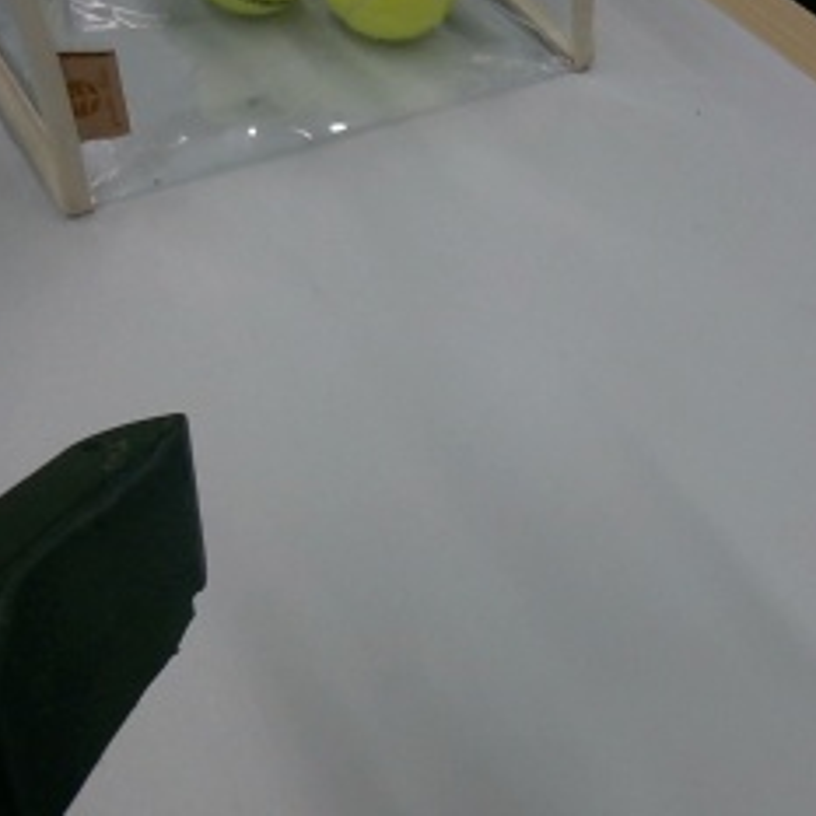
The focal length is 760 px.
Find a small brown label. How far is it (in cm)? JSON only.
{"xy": [85, 92], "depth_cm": 25.2}
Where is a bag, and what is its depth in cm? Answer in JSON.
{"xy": [285, 82], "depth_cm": 34.1}
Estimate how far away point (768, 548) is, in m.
0.240
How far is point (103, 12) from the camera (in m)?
0.353
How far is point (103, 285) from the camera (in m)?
0.262
